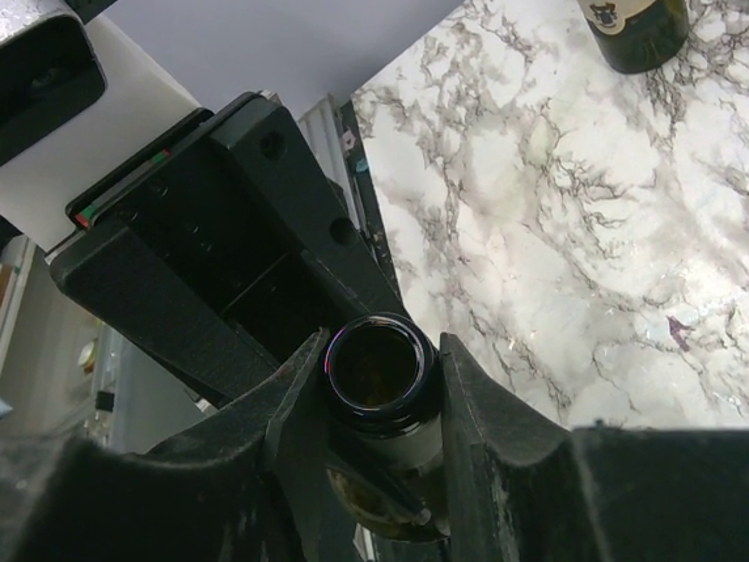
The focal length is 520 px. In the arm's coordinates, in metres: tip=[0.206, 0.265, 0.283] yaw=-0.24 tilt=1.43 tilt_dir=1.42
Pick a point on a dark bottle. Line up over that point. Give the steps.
Dark bottle: at (631, 1)
Spot straight below the gripper: (630, 475)
Gap right in the image ≈ 0.097 m
Gap up in the image ≈ 0.325 m
Image right, in the arm's axes = (cos(yaw), sin(yaw)) = (cos(-0.24), sin(-0.24)) = (0.971, -0.238)
Image up, in the arm's axes = (-sin(yaw), cos(yaw)) = (0.238, 0.971)
Move = gap right × image right + gap up × image up = 0.097 × (0.971, -0.238) + 0.325 × (0.238, 0.971) = (0.172, 0.292) m
Target = tip + move = (0.206, 0.265) + (0.172, 0.292) = (0.378, 0.557) m
Length of the move = √(0.172² + 0.292²) = 0.339 m
Lined up before moving (within 0.02 m)? 0.339 ≥ 0.02, so no
